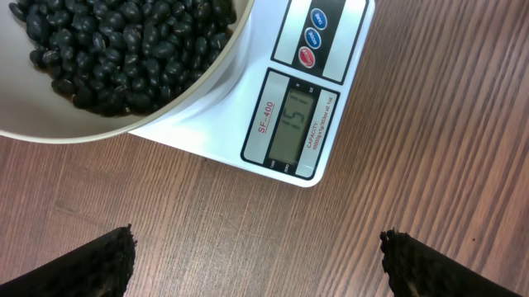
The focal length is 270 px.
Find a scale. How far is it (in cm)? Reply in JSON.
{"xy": [259, 126], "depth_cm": 18.8}
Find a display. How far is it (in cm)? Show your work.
Pixel: (296, 115)
Endpoints: (282, 161), (303, 92)
Size in pixels = √((303 - 282)² + (161 - 92)²) = 72 px
Real size ≈ 5.1 cm
Depth = focal length × real size / size in pixels = 270 × 5.1 / 72 = 19.1 cm
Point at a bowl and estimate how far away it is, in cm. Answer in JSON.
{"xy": [41, 119], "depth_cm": 13.4}
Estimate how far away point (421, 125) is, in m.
0.207
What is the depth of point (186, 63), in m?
0.157
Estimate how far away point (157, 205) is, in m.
0.211
